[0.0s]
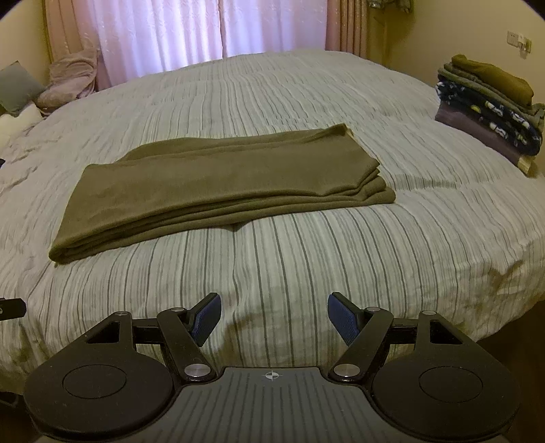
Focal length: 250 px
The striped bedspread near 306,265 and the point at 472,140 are 0.51 m apart.
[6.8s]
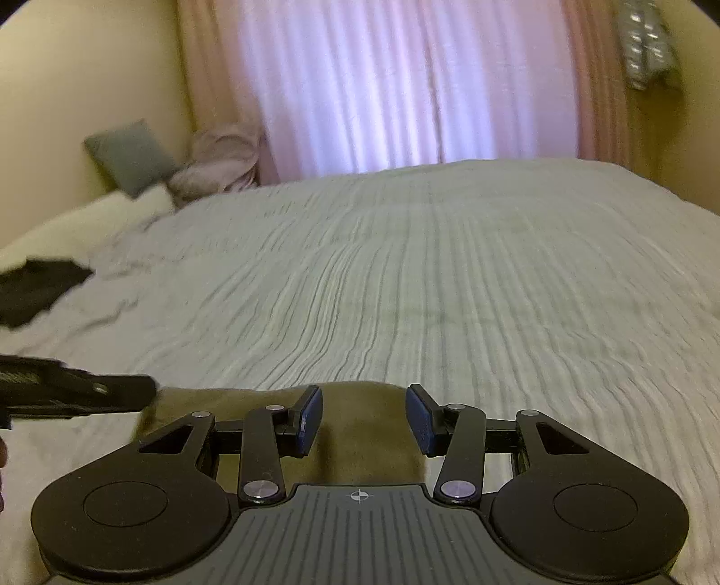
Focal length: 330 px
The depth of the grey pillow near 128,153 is 1.18 m.
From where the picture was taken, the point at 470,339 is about 0.32 m away.
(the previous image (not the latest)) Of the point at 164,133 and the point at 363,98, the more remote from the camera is the point at 363,98.
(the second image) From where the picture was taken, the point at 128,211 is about 1.13 m away.
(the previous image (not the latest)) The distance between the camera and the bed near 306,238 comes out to 0.22 m.
